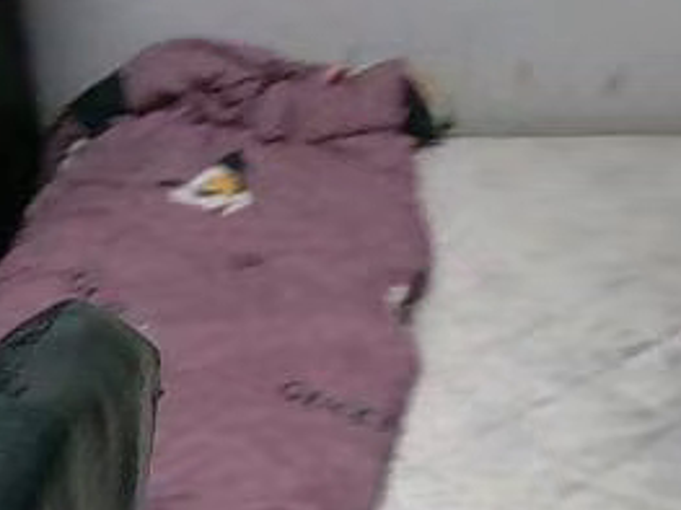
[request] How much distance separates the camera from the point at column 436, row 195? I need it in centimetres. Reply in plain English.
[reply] Maybe 123.8 centimetres.
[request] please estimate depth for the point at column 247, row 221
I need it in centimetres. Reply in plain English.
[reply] It's about 110.2 centimetres away.
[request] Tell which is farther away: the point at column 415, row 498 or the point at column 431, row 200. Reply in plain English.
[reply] The point at column 431, row 200 is deeper.
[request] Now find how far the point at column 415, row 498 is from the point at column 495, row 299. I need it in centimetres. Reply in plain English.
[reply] About 30.3 centimetres.
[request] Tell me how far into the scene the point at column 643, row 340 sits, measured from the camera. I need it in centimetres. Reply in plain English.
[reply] About 91.3 centimetres from the camera.
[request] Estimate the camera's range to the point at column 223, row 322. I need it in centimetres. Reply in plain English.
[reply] The camera is 93.3 centimetres from the point at column 223, row 322.
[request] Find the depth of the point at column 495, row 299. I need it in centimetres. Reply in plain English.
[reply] The depth is 99.9 centimetres.
